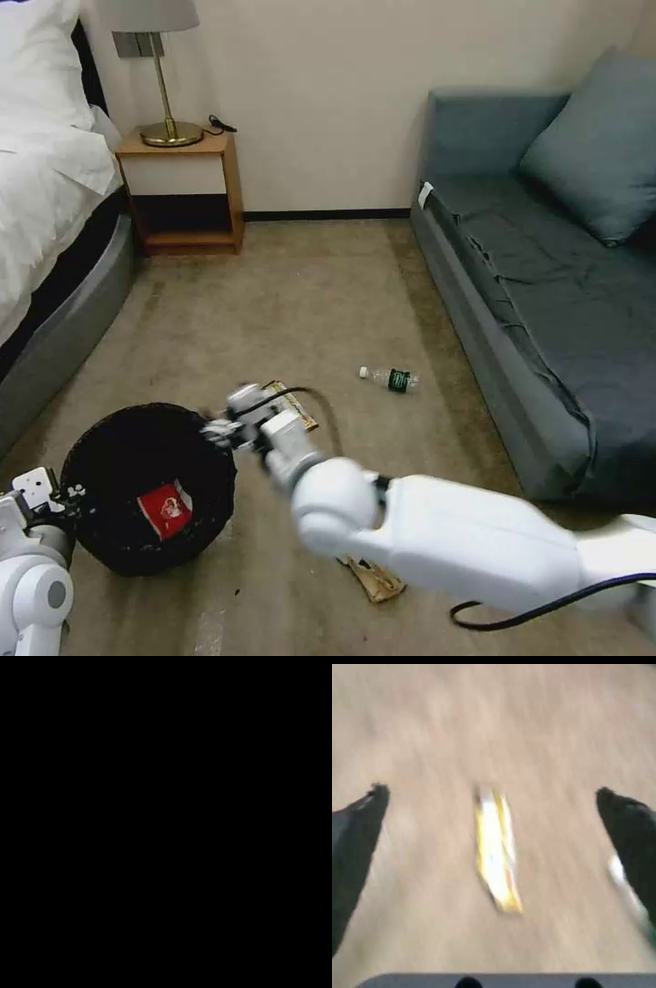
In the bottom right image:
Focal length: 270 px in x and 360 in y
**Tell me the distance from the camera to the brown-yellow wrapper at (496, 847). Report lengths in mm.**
546 millimeters

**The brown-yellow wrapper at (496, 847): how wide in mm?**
83 millimeters

